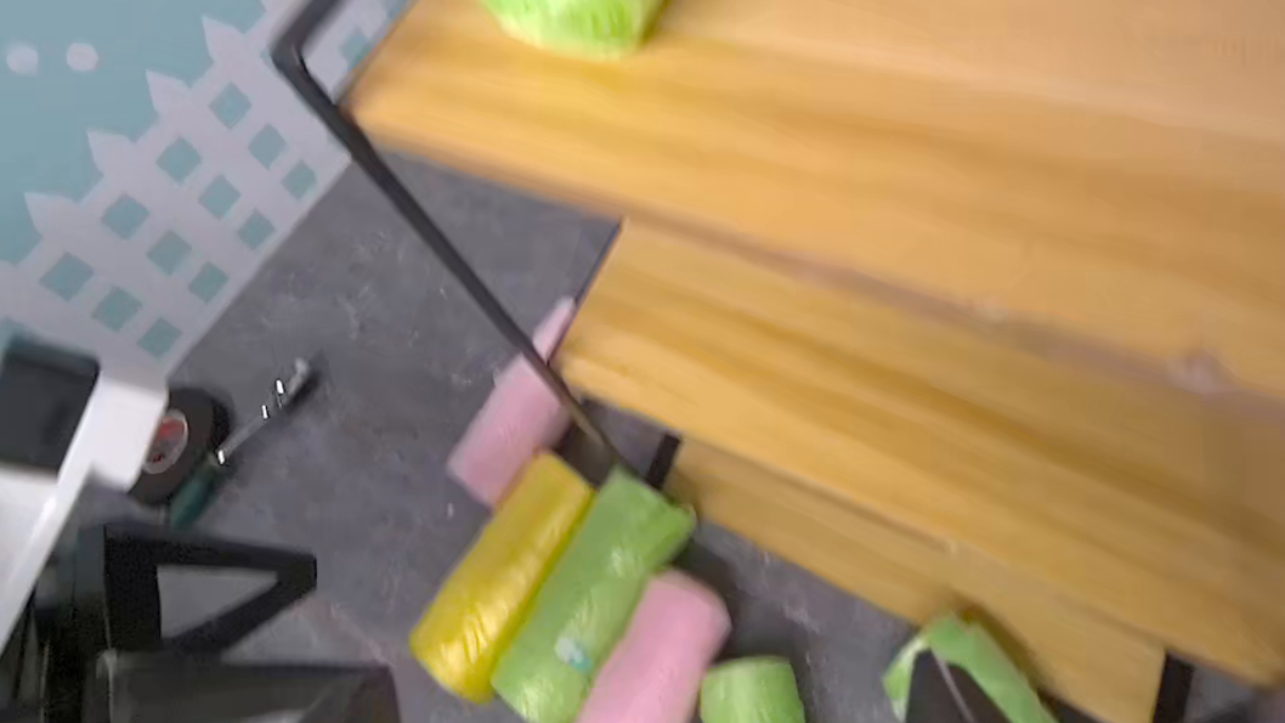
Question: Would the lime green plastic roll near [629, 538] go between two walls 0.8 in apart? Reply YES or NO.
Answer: NO

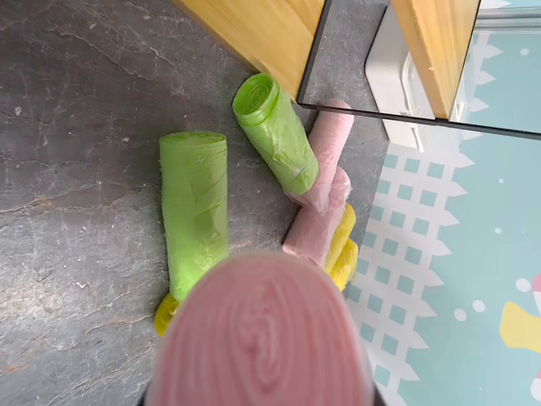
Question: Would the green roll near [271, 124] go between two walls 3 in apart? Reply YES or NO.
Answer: YES

